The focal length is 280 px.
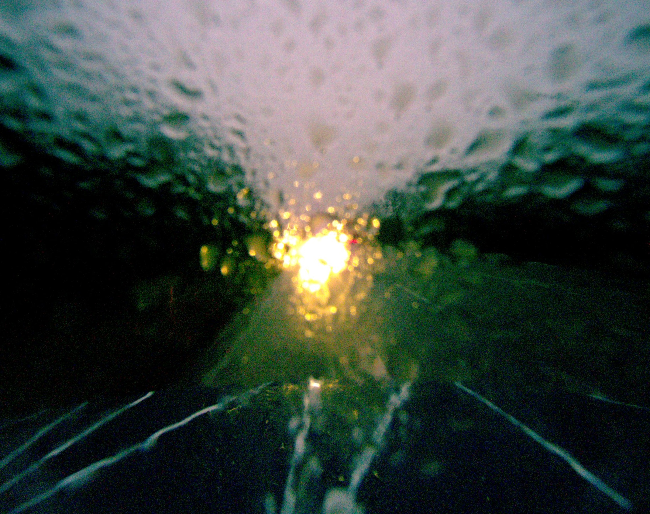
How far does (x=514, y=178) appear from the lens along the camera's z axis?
1199 inches

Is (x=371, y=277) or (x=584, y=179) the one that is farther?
(x=584, y=179)

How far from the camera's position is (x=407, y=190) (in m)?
74.3

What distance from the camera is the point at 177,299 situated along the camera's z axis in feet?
29.0

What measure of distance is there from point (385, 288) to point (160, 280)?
8.97 m

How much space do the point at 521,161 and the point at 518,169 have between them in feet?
6.32

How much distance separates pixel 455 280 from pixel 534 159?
27549 mm

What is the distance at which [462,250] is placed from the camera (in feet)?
89.1

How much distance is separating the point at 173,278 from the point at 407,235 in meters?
40.2

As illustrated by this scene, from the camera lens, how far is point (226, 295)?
831 cm

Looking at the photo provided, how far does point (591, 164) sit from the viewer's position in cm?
2239

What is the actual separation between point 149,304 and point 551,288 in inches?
503

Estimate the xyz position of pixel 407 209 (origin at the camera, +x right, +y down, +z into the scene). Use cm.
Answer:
(2200, -1293, 7446)

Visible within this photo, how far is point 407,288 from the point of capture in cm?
903

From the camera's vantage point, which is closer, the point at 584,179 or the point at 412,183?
the point at 584,179

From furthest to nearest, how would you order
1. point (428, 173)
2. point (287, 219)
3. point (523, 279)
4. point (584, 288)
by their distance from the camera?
point (428, 173)
point (523, 279)
point (584, 288)
point (287, 219)

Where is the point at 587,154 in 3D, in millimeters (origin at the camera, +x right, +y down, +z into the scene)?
(19964, -7848, 21344)

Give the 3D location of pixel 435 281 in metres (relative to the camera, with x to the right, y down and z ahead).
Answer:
(3.88, 0.84, 9.94)

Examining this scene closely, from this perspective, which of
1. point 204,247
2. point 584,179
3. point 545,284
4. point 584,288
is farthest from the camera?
point 584,179

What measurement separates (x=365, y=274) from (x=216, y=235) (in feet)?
38.4

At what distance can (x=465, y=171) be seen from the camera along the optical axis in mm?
39920

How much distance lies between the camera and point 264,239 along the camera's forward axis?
34.4 m

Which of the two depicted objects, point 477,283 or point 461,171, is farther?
point 461,171
